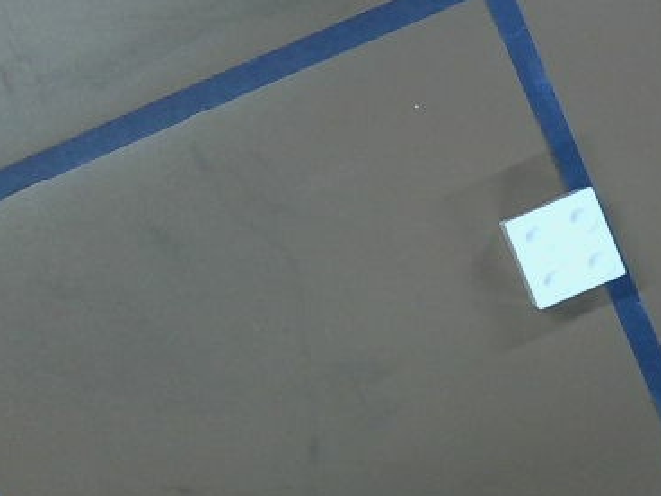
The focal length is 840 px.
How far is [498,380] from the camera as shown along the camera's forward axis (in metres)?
0.292

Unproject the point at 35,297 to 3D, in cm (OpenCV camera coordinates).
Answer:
(-10.2, 1.7, 30.5)

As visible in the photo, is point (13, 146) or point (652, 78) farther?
point (13, 146)

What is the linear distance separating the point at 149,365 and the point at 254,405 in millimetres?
39

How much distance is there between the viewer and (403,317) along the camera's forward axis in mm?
294

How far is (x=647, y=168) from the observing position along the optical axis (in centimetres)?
28.6

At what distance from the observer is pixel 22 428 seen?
1.006 feet

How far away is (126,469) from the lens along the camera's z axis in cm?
30.4

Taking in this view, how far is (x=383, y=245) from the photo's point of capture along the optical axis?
0.966 feet

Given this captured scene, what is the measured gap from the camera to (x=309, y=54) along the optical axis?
0.295 meters

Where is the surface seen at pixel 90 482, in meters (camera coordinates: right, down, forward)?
(-0.084, 0.083, 0.305)

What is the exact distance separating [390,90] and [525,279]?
81 millimetres

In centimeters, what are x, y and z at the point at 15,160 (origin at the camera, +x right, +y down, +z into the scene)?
(-10.8, -3.0, 30.5)

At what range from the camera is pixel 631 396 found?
0.944 ft

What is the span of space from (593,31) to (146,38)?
0.155 m

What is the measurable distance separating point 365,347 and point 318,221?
0.155ft

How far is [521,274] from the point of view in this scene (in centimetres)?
28.3

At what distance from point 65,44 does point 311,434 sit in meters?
0.160

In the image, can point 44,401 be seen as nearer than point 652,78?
No

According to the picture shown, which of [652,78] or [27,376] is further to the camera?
[27,376]
